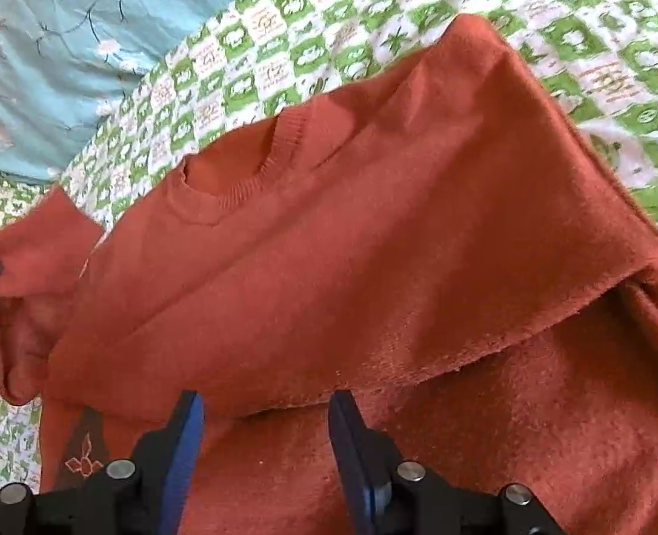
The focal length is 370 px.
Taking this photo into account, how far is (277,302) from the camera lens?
0.20 m

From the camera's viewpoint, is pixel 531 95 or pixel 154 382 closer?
pixel 531 95

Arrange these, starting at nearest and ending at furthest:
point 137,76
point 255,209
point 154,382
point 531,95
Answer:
point 531,95
point 154,382
point 255,209
point 137,76

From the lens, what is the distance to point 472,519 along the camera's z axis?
0.07 m

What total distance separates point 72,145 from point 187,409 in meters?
0.64

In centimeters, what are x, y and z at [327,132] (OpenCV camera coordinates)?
(0.1, -10.3, 27.3)

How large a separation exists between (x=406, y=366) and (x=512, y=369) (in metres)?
0.04

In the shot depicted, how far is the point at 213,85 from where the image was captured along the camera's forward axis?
380 mm

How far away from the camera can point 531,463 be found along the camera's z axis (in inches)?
3.77

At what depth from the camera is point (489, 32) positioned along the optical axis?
0.19 metres

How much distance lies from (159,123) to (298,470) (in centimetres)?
42.3

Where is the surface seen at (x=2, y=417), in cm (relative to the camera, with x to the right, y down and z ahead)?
(-52.6, 23.8, 39.3)

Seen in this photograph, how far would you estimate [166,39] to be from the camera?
40.6 centimetres

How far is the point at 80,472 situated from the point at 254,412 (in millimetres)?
182

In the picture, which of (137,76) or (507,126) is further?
(137,76)

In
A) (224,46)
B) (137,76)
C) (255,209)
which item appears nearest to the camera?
(255,209)

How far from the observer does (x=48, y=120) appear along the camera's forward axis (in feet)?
1.51

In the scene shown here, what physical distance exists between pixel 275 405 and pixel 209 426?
0.05 m

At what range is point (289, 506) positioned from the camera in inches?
5.93

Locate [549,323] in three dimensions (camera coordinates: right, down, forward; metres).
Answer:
(0.077, 0.017, 0.110)

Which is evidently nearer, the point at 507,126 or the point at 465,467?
the point at 465,467

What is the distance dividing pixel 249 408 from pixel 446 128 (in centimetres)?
19.5

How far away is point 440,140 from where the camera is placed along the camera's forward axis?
0.21 metres
